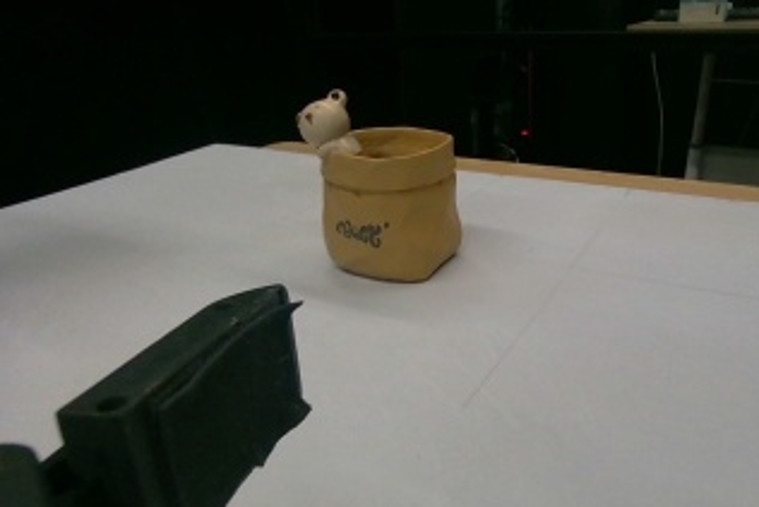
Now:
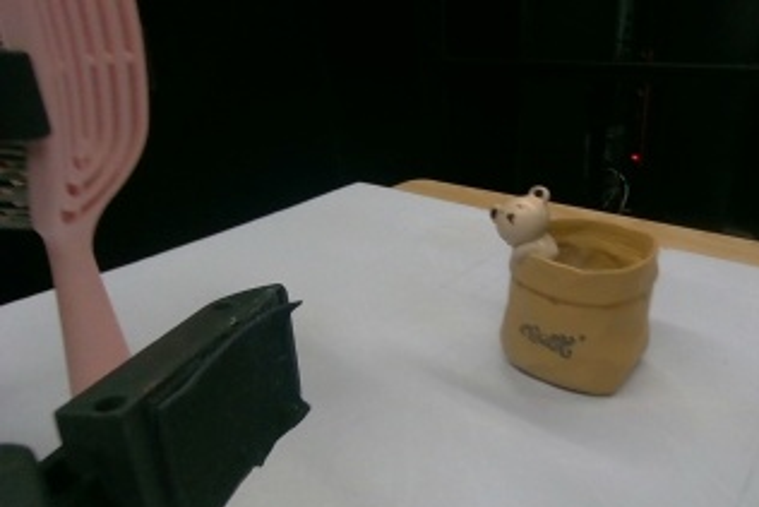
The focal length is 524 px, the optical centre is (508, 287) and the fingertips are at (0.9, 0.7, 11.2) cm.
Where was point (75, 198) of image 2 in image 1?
out of view
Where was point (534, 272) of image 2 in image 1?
[338, 169]
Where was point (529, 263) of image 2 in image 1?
[333, 160]
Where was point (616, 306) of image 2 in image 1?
[412, 191]
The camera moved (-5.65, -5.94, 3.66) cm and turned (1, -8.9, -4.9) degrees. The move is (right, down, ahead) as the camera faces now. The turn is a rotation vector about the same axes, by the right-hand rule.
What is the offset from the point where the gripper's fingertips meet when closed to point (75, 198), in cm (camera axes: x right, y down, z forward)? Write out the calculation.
Same point in image 1: out of view, so can't triangulate
Depth ≈ 17.2 cm
Right of the camera ≈ -14.4 cm
Down from the camera ≈ -3.0 cm
Offset = (right, down, depth) − fingertips = (-14.4, -3.0, 17.2) − (0.9, 0.7, 11.2) = (-15.3, -3.7, 6.0) cm
Is that point where the fingertips would close? no
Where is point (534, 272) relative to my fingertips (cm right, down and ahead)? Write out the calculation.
Same point in image 1: (338, 169)
Lens distortion: small
Without the rotation = (338, 169) rotated by (-1, 8.9, 4.9) degrees = (434, 172)
Disparity in x = 434 − 534 = -100 px
Pixels from centre = 434 − 508 = -74 px
Depth = (focal length × move right − pixels from centre × move ahead) ÷ disparity = (524 × (-5.65) − (-74) × 3.66) ÷ (-100) = (-2960.6 − (-270.84)) ÷ (-100) = -2689.76 ÷ (-100) = 26.9 cm
Right of the camera = (x − centre x) × depth ÷ focal length = (534 − 508) × 26.9 ÷ 524 = 1.3 cm
Down from the camera = (y − centre y) × depth ÷ focal length = (272 − 287) × 26.9 ÷ 524 = -0.8 cm
Offset = (right, down, depth) − fingertips = (1.3, -0.8, 26.9) − (0.9, 0.7, 11.2) = (0.4, -1.5, 15.7) cm
Is that point where the fingertips would close? no
